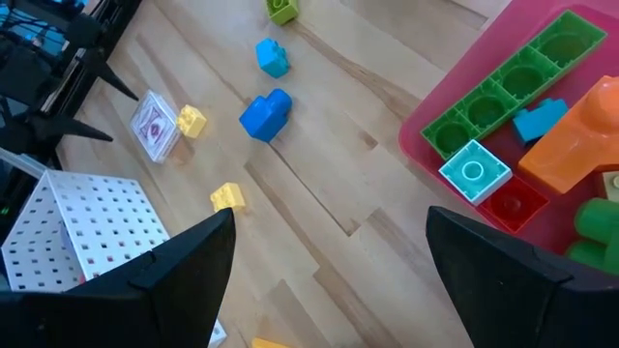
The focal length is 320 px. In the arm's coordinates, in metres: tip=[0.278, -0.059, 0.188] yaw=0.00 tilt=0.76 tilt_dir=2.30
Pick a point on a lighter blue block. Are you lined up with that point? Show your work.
Lighter blue block: pixel (474, 170)
Going straight down, the gripper lands at: (440, 227)
Gap right in the image: about 0.034 m
Gap up in the image: about 0.038 m
Image right, in the arm's axes = (cos(yaw), sin(yaw)) = (cos(0.00), sin(0.00)) = (1.000, 0.000)
Image up, in the arm's axes = (-sin(yaw), cos(yaw)) = (0.000, 1.000)
Move = gap right * image right + gap up * image up = 0.034 * (1.000, 0.000) + 0.038 * (0.000, 1.000) = (0.034, 0.038) m
New position = tip + move = (0.278, -0.059) + (0.034, 0.038) = (0.312, -0.021) m
Length of the move = sqrt(0.034^2 + 0.038^2) = 0.051 m
Lined up (within 0.02 m)? 0.051 >= 0.02, so no
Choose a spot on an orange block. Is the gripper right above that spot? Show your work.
Orange block: pixel (576, 149)
Going straight down, the gripper lands at: (440, 227)
Gap right in the image: about 0.089 m
Gap up in the image: about 0.044 m
Image right, in the arm's axes = (cos(yaw), sin(yaw)) = (cos(0.00), sin(0.00)) = (1.000, 0.000)
Image up, in the arm's axes = (-sin(yaw), cos(yaw)) = (0.000, 1.000)
Move = gap right * image right + gap up * image up = 0.089 * (1.000, 0.000) + 0.044 * (0.000, 1.000) = (0.089, 0.044) m
New position = tip + move = (0.278, -0.059) + (0.089, 0.044) = (0.367, -0.015) m
Length of the move = sqrt(0.089^2 + 0.044^2) = 0.099 m
Lined up (within 0.02 m)? 0.099 >= 0.02, so no
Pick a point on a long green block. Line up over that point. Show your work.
Long green block: pixel (568, 40)
Going straight down, the gripper lands at: (440, 227)
Gap right in the image: about 0.099 m
Gap up in the image: about 0.129 m
Image right, in the arm's axes = (cos(yaw), sin(yaw)) = (cos(0.00), sin(0.00)) = (1.000, 0.000)
Image up, in the arm's axes = (-sin(yaw), cos(yaw)) = (0.000, 1.000)
Move = gap right * image right + gap up * image up = 0.099 * (1.000, 0.000) + 0.129 * (0.000, 1.000) = (0.099, 0.129) m
New position = tip + move = (0.278, -0.059) + (0.099, 0.129) = (0.377, 0.070) m
Length of the move = sqrt(0.099^2 + 0.129^2) = 0.163 m
Lined up already (within 0.02 m)? 0.163 >= 0.02, so no
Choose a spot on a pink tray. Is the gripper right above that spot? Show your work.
Pink tray: pixel (527, 14)
Going straight down, the gripper lands at: (440, 227)
Gap right in the image: about 0.081 m
Gap up in the image: about 0.175 m
Image right, in the arm's axes = (cos(yaw), sin(yaw)) = (cos(0.00), sin(0.00)) = (1.000, 0.000)
Image up, in the arm's axes = (-sin(yaw), cos(yaw)) = (0.000, 1.000)
Move = gap right * image right + gap up * image up = 0.081 * (1.000, 0.000) + 0.175 * (0.000, 1.000) = (0.081, 0.175) m
New position = tip + move = (0.278, -0.059) + (0.081, 0.175) = (0.359, 0.116) m
Length of the move = sqrt(0.081^2 + 0.175^2) = 0.193 m
Lined up (within 0.02 m)? 0.193 >= 0.02, so no
